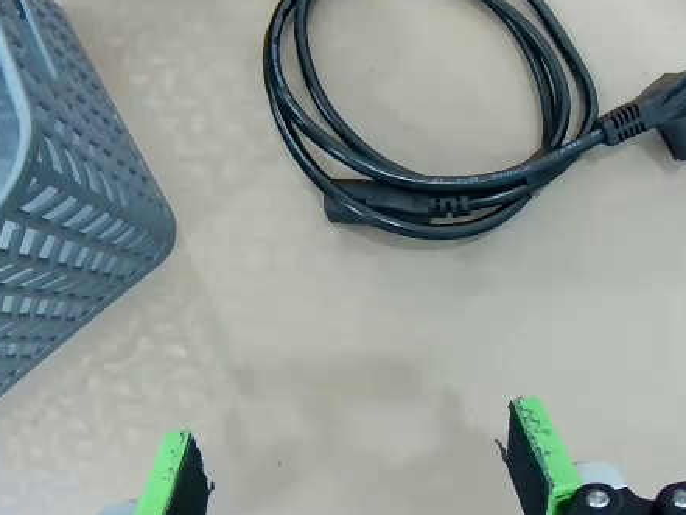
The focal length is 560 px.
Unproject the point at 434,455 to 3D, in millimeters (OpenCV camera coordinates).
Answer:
(40, 87, 235)

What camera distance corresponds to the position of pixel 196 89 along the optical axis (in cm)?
27.8

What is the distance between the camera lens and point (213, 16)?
28.3 centimetres

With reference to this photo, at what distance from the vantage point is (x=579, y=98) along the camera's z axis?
24.7 centimetres

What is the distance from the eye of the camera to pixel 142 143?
278 mm

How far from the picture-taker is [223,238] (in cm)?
26.3

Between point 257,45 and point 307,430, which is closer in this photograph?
point 307,430

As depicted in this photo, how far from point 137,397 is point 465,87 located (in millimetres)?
219

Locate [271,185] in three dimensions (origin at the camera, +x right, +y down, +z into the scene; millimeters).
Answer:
(-34, -34, 263)

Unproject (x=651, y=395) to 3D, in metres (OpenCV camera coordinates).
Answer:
(0.140, 0.063, 0.225)

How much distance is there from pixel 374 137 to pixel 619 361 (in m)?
0.153

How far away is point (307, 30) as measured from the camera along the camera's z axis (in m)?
0.273

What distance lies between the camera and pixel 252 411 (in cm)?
24.9

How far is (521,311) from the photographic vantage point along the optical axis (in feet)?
0.783

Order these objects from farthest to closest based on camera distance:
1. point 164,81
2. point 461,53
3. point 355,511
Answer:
point 164,81 > point 461,53 > point 355,511

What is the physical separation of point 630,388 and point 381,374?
0.114 meters

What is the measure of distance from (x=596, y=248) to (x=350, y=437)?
0.140 metres

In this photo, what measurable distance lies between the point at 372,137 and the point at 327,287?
0.073 metres

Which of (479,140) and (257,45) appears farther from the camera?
(257,45)

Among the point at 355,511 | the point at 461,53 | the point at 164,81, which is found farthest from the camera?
the point at 164,81

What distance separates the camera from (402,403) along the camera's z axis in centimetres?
24.1

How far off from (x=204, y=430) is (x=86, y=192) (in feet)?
0.424

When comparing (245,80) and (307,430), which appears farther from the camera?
(245,80)
